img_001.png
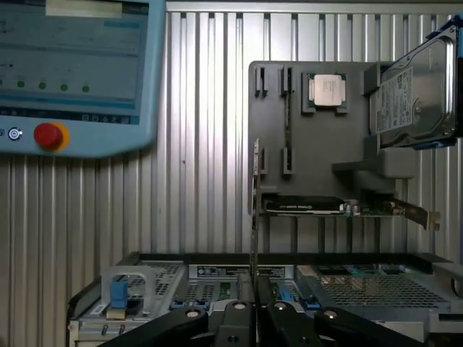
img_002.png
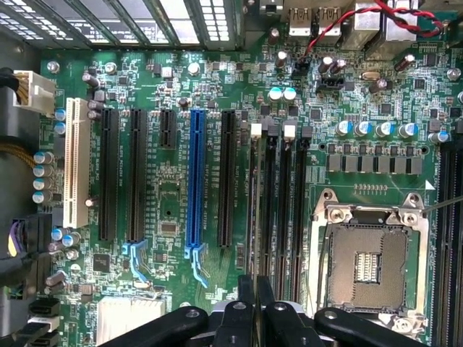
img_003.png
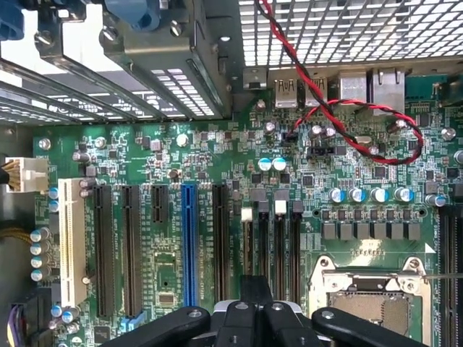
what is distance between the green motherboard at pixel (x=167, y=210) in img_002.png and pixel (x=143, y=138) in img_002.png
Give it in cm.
5.2
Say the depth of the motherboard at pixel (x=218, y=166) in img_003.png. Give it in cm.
19.3
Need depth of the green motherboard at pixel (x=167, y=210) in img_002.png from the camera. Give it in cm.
19.8
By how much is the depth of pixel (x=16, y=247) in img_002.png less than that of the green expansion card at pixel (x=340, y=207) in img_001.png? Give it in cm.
16.1
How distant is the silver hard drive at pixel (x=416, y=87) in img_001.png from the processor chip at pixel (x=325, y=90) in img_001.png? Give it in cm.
11.4
